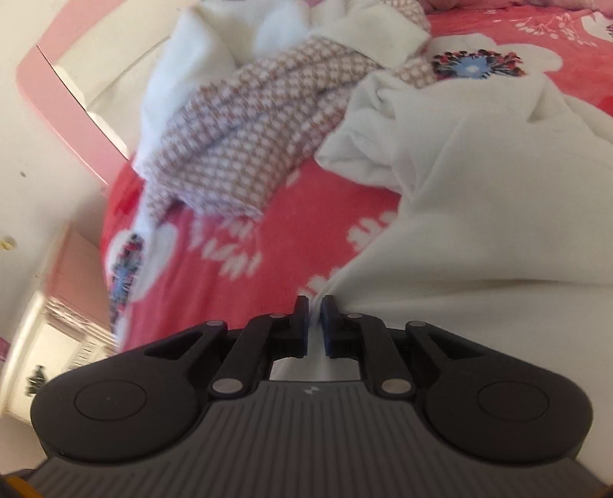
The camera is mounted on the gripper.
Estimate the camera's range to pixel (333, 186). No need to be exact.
23 centimeters
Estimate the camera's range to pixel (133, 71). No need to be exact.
54 centimeters
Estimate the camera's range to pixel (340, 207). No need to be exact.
21 centimeters
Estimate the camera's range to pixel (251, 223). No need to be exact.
25 centimeters
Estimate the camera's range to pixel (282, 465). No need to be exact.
4 centimeters
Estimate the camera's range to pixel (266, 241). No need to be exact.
22 centimeters
